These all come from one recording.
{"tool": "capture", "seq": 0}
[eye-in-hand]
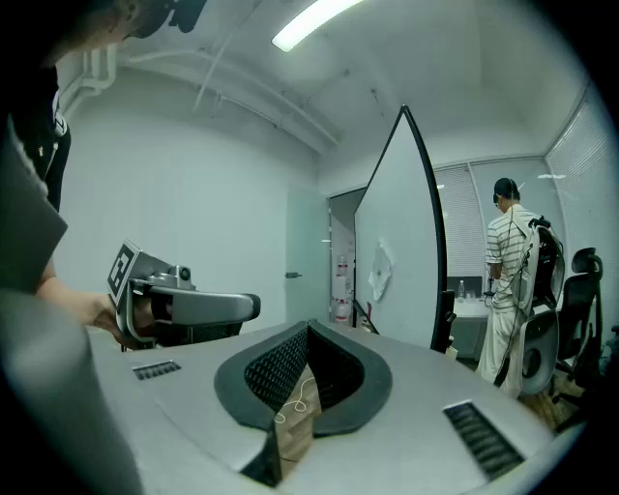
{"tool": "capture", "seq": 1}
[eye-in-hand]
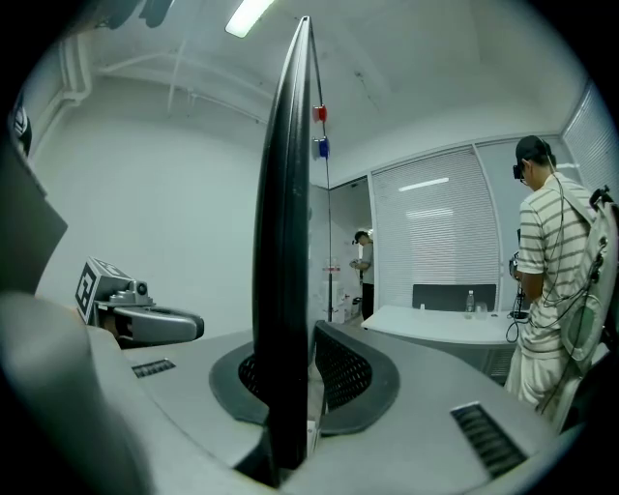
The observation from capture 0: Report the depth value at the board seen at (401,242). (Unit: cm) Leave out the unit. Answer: 46
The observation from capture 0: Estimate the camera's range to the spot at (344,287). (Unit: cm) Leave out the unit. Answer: 266
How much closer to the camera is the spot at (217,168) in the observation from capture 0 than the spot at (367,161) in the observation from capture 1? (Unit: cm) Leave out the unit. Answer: 30
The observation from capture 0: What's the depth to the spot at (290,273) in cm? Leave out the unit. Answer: 190
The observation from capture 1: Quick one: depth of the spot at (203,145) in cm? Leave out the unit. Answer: 128
